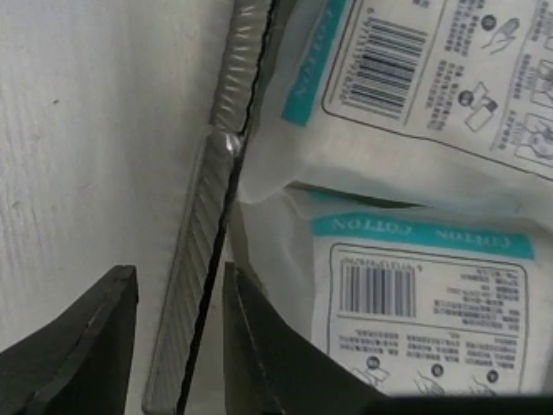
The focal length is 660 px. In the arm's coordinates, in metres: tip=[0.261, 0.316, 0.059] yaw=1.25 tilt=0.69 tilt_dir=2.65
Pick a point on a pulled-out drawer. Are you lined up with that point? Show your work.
Pulled-out drawer: at (239, 84)
Where the gripper would land if lowered vertically: (164, 236)
Gap right in the image ≈ 0.020 m
Gap up in the image ≈ 0.044 m
Image right, in the arm's axes = (cos(yaw), sin(yaw)) = (cos(1.25), sin(1.25)) = (0.315, 0.949)
Image up, in the arm's axes = (-sin(yaw), cos(yaw)) = (-0.949, 0.315)
Move = gap right * image right + gap up * image up = 0.020 * (0.315, 0.949) + 0.044 * (-0.949, 0.315) = (-0.035, 0.033) m
Goal = tip + move = (0.261, 0.316) + (-0.035, 0.033) = (0.226, 0.349) m
Distance to move = sqrt((-0.035)^2 + 0.033^2) = 0.048 m
Lined up (within 0.02 m)? 0.048 >= 0.02, so no
